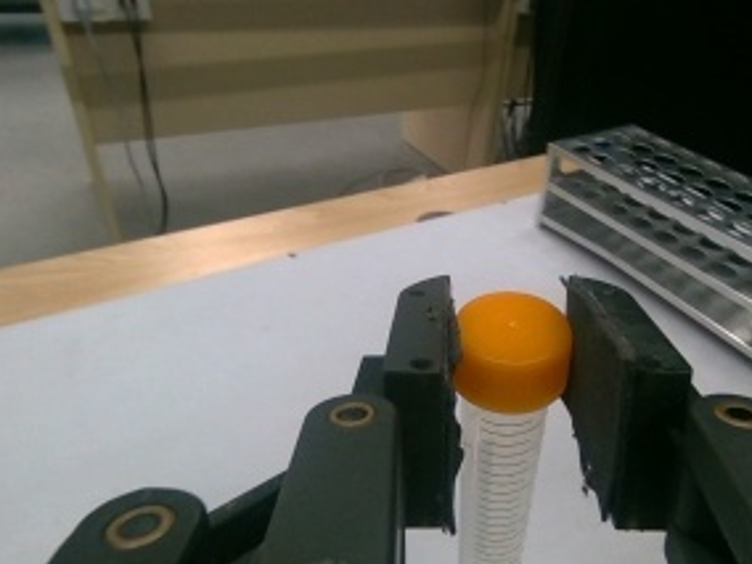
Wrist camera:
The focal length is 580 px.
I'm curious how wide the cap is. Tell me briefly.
The cap is approximately 0.018 meters in width.

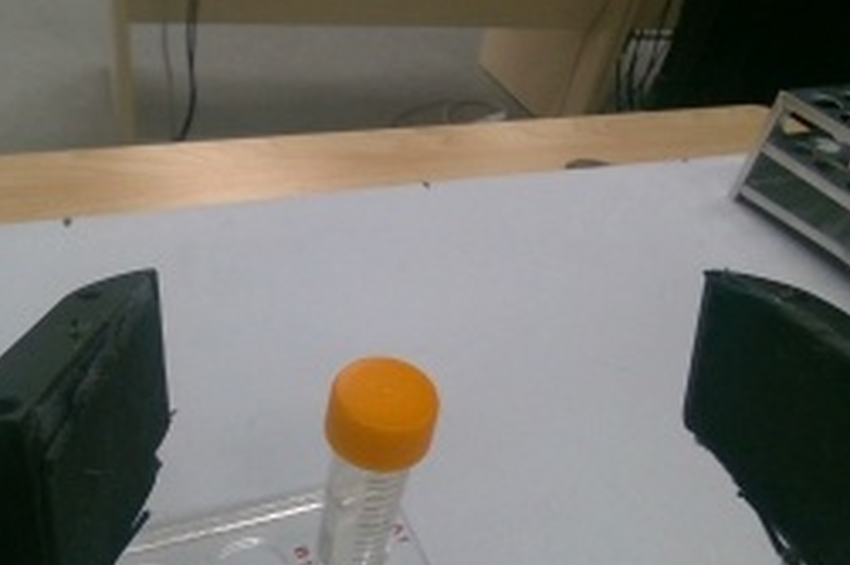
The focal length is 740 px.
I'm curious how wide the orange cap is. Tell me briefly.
The orange cap is approximately 0.019 meters in width.

